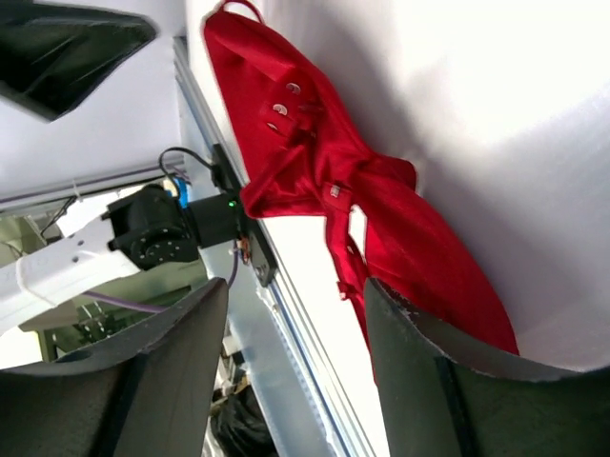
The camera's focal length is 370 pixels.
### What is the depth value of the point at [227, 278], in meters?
0.752

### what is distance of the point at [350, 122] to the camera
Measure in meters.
0.177

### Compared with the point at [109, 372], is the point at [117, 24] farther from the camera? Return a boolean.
True

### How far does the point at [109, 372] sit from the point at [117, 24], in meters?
0.204

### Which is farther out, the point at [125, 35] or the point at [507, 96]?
point at [125, 35]

